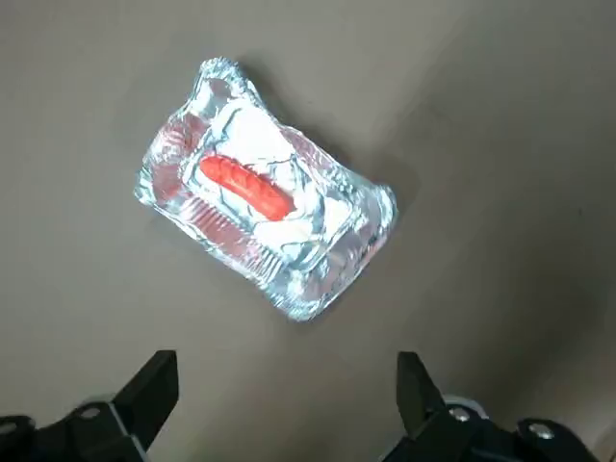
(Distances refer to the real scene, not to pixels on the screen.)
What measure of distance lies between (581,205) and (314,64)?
0.997ft

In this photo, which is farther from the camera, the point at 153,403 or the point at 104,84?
the point at 104,84

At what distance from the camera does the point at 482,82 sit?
1.161 ft

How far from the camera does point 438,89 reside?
35.8 centimetres

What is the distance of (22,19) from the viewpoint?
1.188 ft

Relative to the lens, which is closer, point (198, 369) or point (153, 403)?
point (153, 403)

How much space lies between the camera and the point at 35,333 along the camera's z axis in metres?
0.447

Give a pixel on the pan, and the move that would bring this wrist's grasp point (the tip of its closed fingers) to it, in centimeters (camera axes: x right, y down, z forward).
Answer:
(318,255), offset (1.7, -3.1, 23.4)

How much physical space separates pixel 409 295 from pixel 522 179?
16.4cm

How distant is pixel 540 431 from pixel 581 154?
1.220 feet

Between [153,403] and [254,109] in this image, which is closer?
[153,403]

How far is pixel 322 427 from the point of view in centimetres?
45.5

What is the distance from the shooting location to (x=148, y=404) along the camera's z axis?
116 millimetres

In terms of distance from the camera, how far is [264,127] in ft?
1.148

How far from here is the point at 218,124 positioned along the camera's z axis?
36.7 centimetres

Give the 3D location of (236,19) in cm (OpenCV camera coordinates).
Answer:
(-7.0, -20.6, 35.2)

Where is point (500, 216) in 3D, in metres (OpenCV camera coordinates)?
(0.196, -0.021, 0.383)

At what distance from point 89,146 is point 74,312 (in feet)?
0.643
